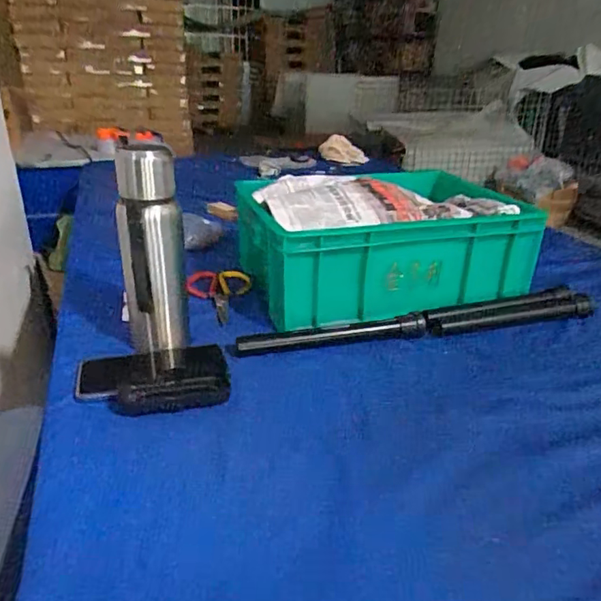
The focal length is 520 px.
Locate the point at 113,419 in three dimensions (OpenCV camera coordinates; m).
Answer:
(-0.194, 0.123, 0.541)

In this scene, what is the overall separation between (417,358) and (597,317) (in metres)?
0.272

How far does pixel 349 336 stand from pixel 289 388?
0.357 feet

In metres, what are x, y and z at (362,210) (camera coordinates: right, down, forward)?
(0.085, -0.124, 0.721)

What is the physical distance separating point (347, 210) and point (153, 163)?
283 millimetres

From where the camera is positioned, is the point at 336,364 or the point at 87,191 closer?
the point at 336,364

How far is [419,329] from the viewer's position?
0.678 meters

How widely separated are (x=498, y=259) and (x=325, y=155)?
1058 mm

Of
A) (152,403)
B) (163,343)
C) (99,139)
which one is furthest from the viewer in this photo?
(99,139)

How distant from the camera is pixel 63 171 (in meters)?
1.600

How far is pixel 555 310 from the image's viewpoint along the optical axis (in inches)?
28.48

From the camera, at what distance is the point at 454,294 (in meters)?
0.733

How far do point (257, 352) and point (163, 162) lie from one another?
245mm

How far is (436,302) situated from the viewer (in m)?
0.731

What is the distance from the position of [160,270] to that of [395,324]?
0.995ft

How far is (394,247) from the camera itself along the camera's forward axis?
67.4 cm

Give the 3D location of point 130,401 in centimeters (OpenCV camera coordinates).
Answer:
(-17.8, 10.6, 54.8)

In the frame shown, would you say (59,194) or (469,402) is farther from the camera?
(59,194)

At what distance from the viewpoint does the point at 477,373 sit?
2.063 feet

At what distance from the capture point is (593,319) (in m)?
0.706

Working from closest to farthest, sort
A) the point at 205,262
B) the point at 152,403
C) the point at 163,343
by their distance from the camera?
the point at 152,403 → the point at 163,343 → the point at 205,262

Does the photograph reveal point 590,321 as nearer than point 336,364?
No

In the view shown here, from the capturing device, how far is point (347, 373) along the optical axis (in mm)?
625
